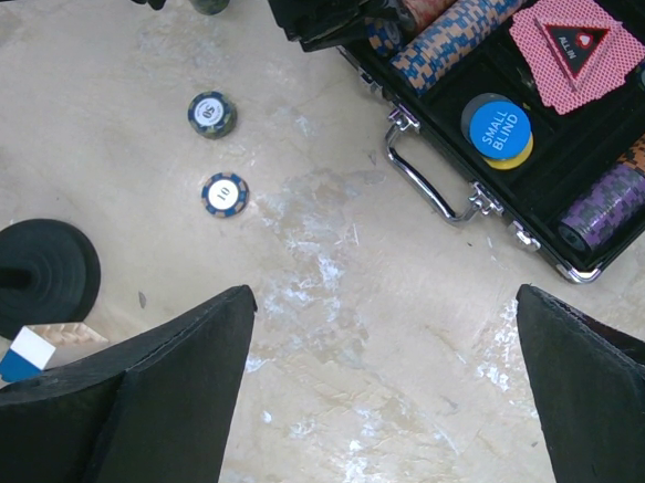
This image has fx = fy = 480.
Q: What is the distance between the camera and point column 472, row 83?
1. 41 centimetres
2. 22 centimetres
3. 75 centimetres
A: 1.
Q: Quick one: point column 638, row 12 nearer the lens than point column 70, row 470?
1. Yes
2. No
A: 2.
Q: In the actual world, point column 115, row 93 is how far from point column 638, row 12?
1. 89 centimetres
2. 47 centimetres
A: 2.
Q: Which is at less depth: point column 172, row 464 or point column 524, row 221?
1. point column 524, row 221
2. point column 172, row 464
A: 2.
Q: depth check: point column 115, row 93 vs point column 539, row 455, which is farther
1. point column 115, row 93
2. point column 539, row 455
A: 1.
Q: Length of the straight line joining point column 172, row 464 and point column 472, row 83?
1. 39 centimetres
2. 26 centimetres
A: 1.
